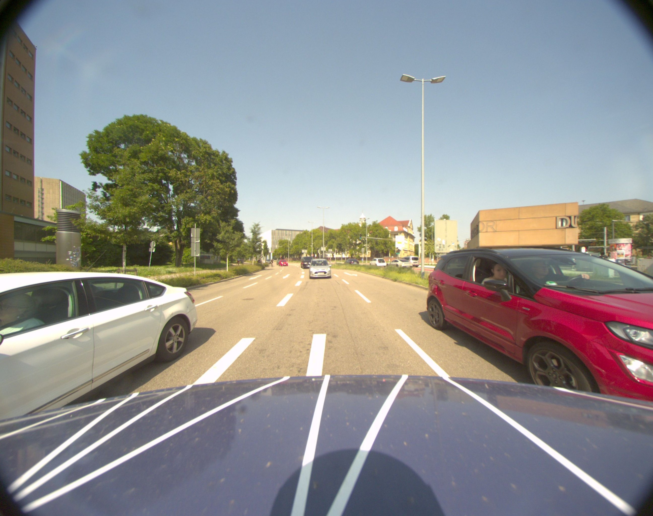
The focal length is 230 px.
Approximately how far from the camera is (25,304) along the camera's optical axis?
6.90 ft

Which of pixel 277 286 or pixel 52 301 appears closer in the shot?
pixel 52 301

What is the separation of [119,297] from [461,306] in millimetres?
5268

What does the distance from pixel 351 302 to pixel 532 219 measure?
30.7 m

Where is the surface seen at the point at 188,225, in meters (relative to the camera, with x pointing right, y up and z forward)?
(-15.79, 3.92, 25.97)

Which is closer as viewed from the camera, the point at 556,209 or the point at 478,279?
the point at 478,279

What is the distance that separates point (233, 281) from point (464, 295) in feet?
58.1

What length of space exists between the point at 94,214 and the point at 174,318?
886 centimetres

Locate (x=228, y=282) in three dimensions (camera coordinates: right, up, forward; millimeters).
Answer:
(-7603, -1699, 17477)

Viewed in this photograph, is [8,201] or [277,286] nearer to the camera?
[277,286]

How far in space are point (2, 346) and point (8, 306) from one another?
34cm

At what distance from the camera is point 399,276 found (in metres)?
14.0

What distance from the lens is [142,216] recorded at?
401 inches

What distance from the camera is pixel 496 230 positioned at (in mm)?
28877

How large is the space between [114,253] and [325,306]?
34398 millimetres

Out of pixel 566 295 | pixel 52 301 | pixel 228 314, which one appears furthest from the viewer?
pixel 228 314

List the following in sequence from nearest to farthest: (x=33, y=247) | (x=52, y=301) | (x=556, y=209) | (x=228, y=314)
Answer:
(x=52, y=301) → (x=228, y=314) → (x=33, y=247) → (x=556, y=209)

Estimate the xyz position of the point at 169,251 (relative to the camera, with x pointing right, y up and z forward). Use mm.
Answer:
(-25589, 1406, 37122)

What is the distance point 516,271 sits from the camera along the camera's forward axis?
3.07 metres

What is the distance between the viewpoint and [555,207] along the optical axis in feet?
86.1

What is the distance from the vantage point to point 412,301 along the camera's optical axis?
8.38m

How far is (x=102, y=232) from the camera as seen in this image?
8889 mm

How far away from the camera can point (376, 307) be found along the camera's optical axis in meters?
7.50
